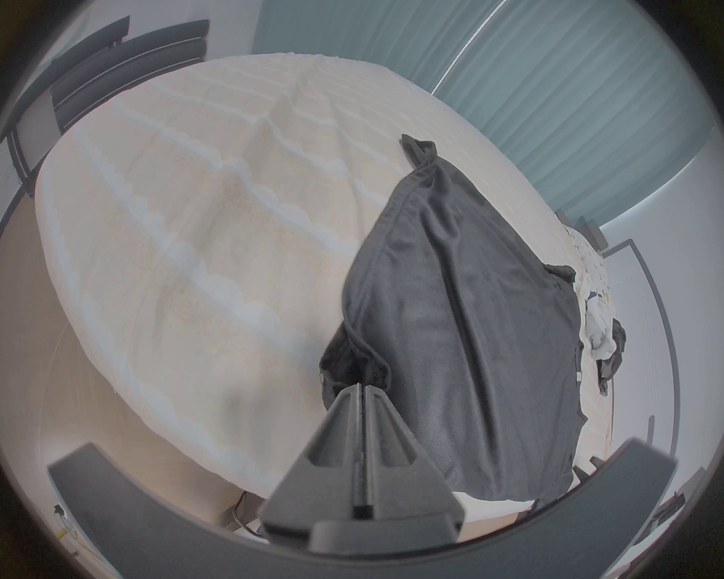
Measured from the camera, the closer of the spot at 426,232 and the spot at 274,428 is the spot at 274,428.
Measured point to point, the spot at 274,345 and the spot at 306,293 are thirty-seven millimetres apart.
Taking depth into account, the spot at 421,389 and the spot at 485,443 are ninety-six millimetres apart.
In this image, the spot at 485,443 is behind the spot at 274,345 by roughly twenty-three millimetres.
Of the spot at 421,389 and the spot at 256,377, the one with the larger depth is the spot at 421,389.
